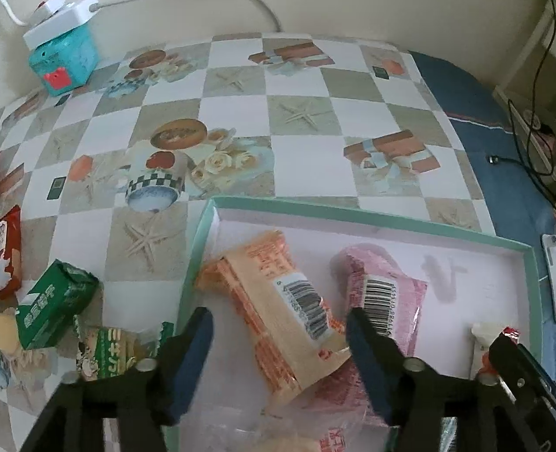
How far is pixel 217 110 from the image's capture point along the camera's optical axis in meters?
0.238

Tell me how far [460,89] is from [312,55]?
24.1 cm

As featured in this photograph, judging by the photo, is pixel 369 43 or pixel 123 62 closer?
pixel 123 62

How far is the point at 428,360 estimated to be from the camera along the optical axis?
15.4 centimetres

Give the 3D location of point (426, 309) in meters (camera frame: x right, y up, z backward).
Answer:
(0.110, -0.060, -0.171)

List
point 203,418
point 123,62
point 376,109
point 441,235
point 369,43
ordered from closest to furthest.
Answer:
point 203,418 < point 441,235 < point 376,109 < point 123,62 < point 369,43

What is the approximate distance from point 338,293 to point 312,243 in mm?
38

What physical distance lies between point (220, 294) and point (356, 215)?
10.2cm

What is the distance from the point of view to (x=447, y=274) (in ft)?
0.601

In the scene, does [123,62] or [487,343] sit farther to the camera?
[123,62]

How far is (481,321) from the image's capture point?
0.168 m

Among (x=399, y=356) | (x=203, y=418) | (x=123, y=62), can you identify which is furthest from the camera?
(x=123, y=62)

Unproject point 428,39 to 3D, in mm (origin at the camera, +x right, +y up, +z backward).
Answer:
(250, 317, -318)

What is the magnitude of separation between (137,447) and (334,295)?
0.489 feet

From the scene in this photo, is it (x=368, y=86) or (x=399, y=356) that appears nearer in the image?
(x=399, y=356)

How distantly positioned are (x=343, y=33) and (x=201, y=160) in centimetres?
31.0

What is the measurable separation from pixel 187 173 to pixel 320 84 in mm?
174

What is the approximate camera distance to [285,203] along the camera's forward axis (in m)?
0.168

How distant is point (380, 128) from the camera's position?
242mm

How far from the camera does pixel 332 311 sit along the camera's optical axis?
0.547 ft

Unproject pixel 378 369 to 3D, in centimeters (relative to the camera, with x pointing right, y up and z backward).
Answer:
(3.3, -4.6, -7.4)

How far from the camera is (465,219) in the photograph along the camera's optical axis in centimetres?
21.0

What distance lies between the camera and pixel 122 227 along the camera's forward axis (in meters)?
0.184
